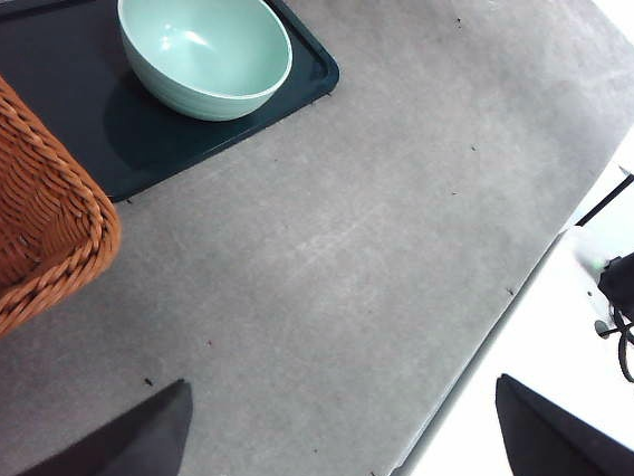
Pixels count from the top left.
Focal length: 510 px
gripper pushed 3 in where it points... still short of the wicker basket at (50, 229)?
yes
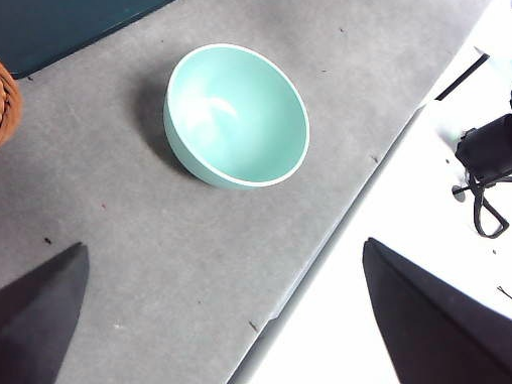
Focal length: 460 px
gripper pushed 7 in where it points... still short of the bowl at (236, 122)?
yes
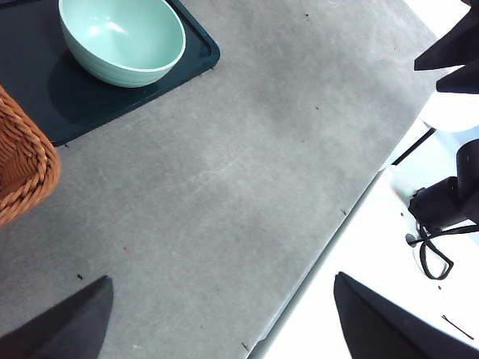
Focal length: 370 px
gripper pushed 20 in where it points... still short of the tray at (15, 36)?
no
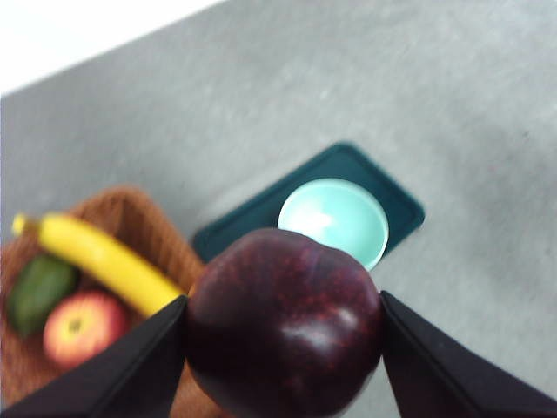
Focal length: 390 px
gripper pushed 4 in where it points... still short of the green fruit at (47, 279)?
yes
